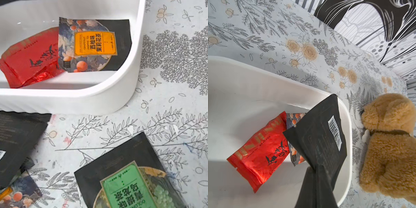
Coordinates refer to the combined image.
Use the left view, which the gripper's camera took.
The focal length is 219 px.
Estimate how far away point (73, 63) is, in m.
0.250
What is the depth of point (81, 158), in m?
0.224
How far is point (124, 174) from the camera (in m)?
0.206
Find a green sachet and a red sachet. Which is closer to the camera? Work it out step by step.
Green sachet: pixel (132, 192), depth ≈ 19.6 cm
Red sachet: pixel (28, 61), depth ≈ 25.4 cm
Compare the depths: 19.6 < 25.4
Closer: green sachet
